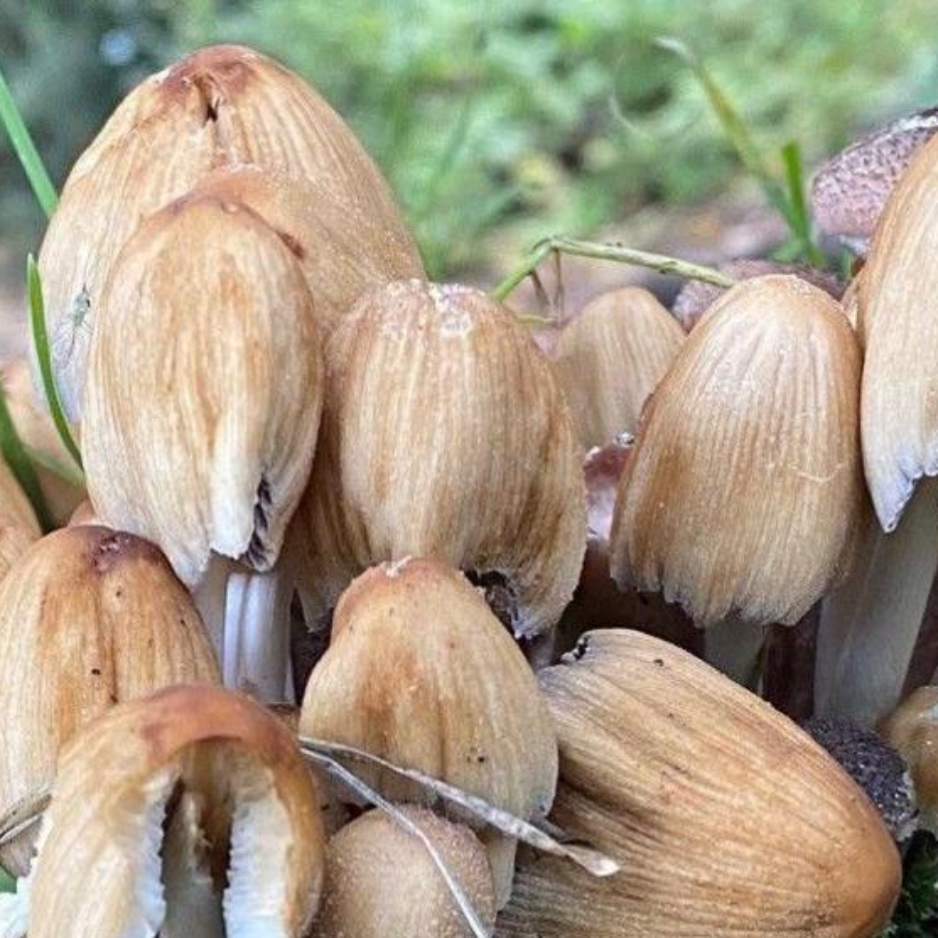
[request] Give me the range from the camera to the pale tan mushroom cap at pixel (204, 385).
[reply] 19.6cm
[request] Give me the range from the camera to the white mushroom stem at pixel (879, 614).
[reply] 23.2cm
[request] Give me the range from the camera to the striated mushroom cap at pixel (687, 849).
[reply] 20.3cm
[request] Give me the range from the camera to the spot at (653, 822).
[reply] 20.3cm
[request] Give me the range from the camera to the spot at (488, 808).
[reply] 19.1cm
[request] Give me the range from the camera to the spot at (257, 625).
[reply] 21.4cm
